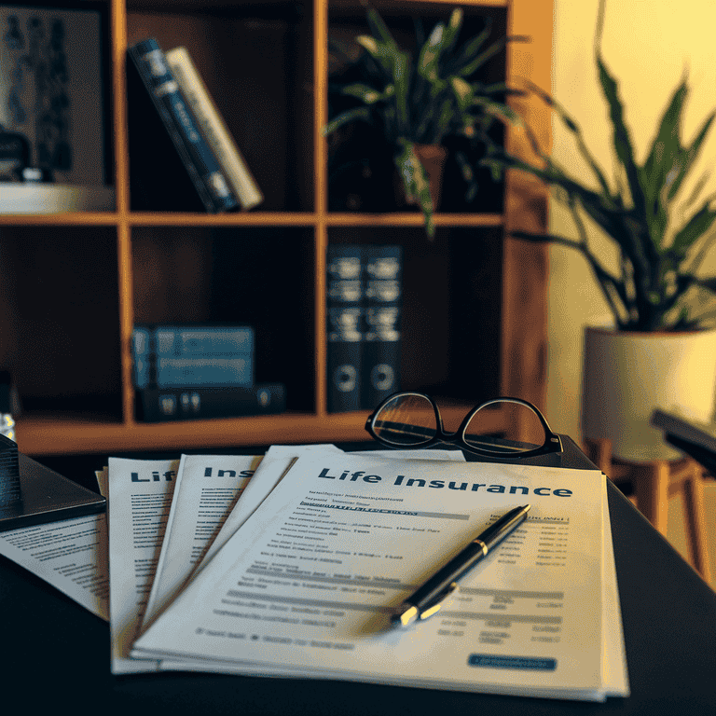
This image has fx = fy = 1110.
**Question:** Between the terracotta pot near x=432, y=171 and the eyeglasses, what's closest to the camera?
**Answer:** eyeglasses

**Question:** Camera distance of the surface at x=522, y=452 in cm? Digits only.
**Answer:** 80.1

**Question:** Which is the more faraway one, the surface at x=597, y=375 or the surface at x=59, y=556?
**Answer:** surface at x=597, y=375

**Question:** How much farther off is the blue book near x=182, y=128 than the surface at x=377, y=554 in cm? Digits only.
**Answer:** 66.4

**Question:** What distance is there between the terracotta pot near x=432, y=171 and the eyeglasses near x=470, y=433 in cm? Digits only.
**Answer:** 61.6

